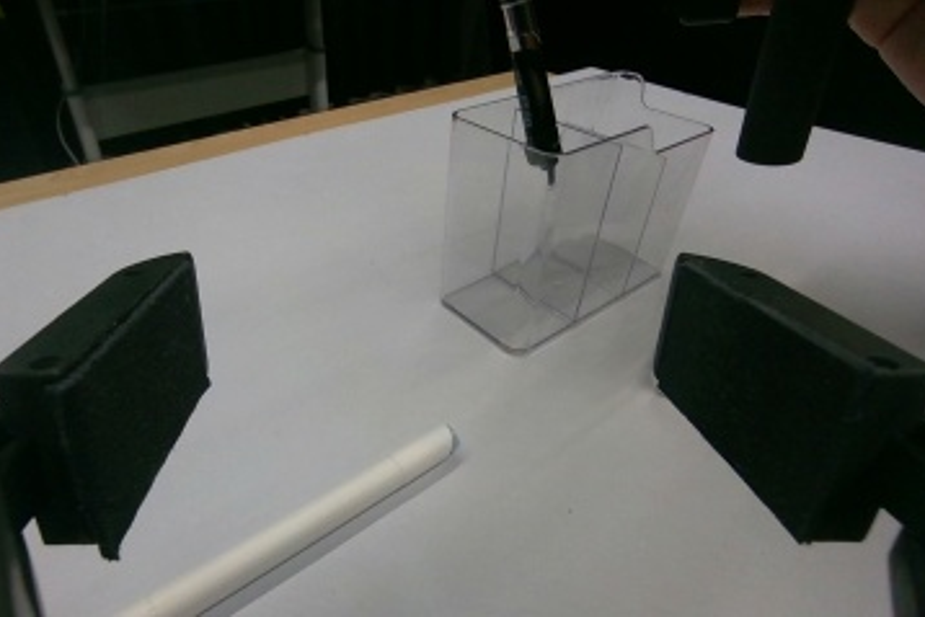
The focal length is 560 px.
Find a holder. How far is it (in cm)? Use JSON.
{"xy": [561, 236], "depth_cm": 23.4}
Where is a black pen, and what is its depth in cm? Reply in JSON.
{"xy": [528, 29], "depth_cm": 22.4}
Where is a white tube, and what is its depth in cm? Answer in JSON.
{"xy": [226, 574], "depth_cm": 17.6}
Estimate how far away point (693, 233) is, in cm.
36.5
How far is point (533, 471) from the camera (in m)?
0.216
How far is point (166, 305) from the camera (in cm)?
8.4
